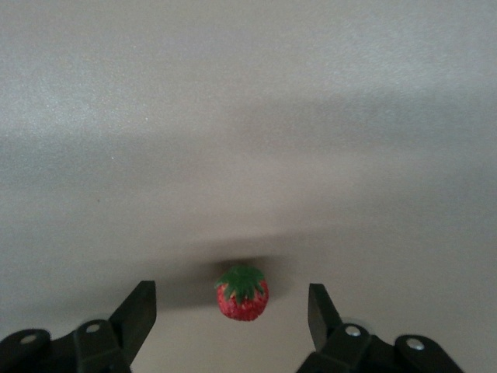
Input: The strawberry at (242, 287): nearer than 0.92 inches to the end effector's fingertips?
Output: yes
